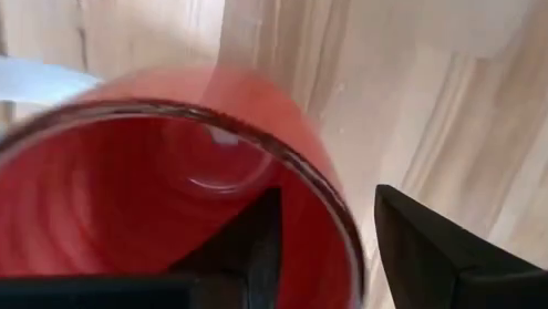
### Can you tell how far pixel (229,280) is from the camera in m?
0.055 m.

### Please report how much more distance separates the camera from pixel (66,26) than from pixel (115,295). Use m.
0.117 m.

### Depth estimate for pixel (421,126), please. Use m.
0.172 m.

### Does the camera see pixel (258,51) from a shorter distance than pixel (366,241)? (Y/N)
Y.

